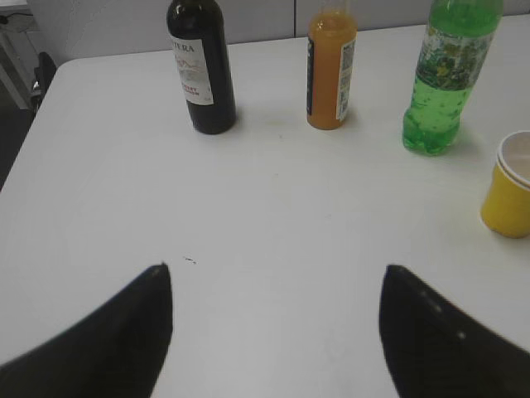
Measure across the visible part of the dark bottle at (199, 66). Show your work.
Actual size ~ 5.6 cm
Endpoints: (178, 69), (228, 62)
Size in pixels = sqrt((228 - 178)**2 + (69 - 62)**2) = 50 px
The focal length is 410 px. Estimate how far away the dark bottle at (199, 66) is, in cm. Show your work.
Distance = focal length * actual size / size in pixels = 410 * 5.6 / 50 = 45.9 cm
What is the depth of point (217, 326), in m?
0.357
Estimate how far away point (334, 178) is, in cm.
46.6
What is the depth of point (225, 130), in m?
0.528
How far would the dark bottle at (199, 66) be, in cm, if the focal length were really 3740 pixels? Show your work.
Distance = focal length * actual size / size in pixels = 3740 * 5.6 / 50 = 418.9 cm
